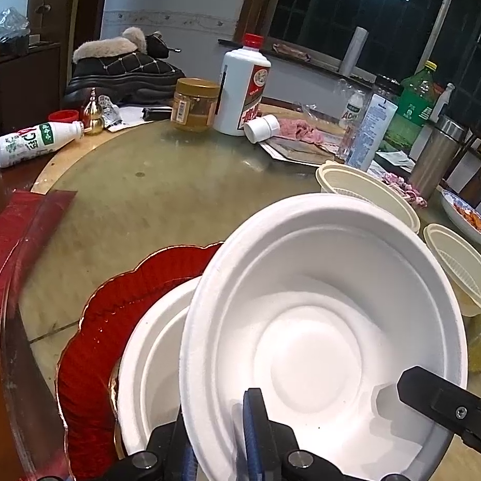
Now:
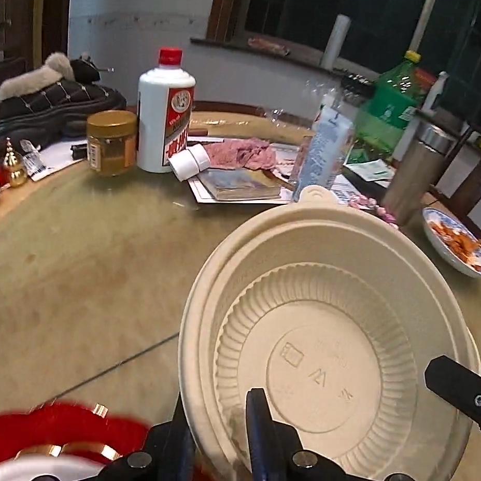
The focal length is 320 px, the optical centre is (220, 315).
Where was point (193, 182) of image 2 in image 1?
[263, 144]
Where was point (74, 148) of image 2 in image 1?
[147, 111]
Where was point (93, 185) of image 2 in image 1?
[173, 137]
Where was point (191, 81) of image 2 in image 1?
[267, 62]
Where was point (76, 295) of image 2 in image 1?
[182, 210]
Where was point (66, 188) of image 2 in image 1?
[149, 136]
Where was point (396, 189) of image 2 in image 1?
[421, 170]
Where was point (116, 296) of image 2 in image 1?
[218, 215]
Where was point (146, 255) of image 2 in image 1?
[236, 191]
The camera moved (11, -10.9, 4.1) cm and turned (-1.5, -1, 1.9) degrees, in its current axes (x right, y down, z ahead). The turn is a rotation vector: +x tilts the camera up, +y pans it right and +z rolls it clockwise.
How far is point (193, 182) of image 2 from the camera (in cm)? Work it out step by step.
Match in image 1: (263, 144)
Lens distortion: too large to triangulate
Estimated depth ≈ 42.3 cm
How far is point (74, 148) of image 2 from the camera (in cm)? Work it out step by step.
Match in image 1: (147, 111)
Lens distortion: too large to triangulate
Estimated depth ≈ 46.0 cm
